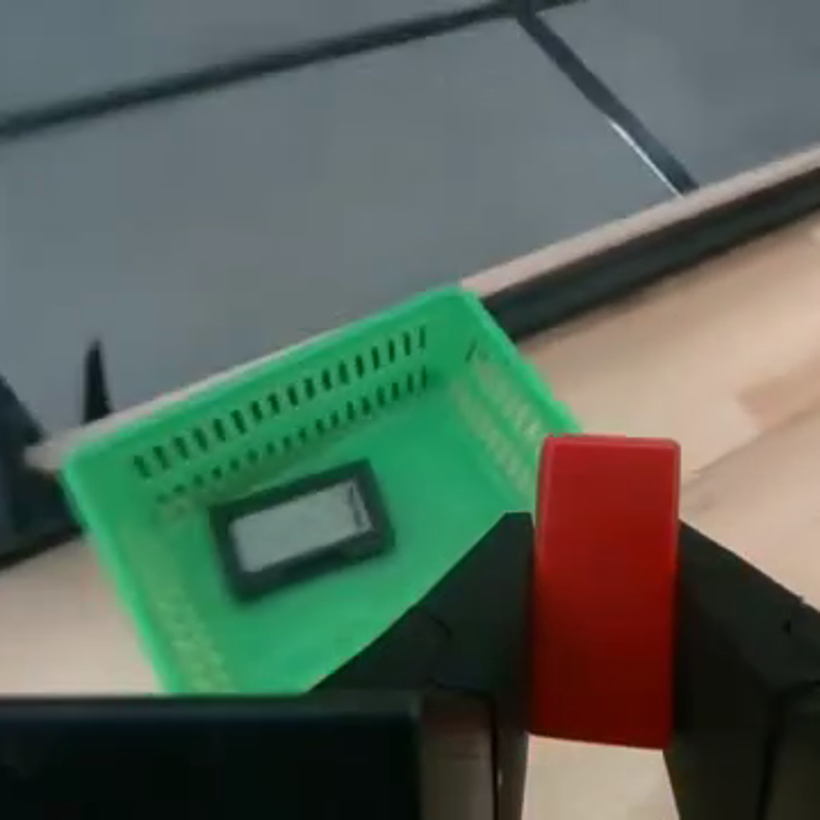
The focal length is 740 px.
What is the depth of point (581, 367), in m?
0.35
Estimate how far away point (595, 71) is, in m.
1.85
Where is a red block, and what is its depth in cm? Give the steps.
Position in the image: (602, 586)
Opposite edges: (598, 741), (611, 436)
Apparent size = sqrt((611 - 598)^2 + (741 - 436)^2) = 305 px
Real size: about 3.4 cm
Distance from the camera = focal length * real size / apparent size = 740 * 3.4 / 305 = 8.2 cm
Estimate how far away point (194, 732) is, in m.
0.03
